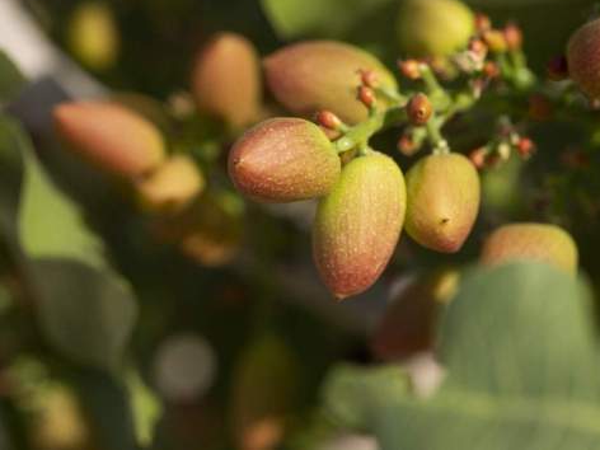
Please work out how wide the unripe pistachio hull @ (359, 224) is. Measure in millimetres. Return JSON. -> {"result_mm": 13}
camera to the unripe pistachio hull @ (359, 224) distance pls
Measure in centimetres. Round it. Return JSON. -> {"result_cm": 30}
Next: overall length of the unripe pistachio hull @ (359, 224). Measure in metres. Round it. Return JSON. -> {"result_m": 0.02}
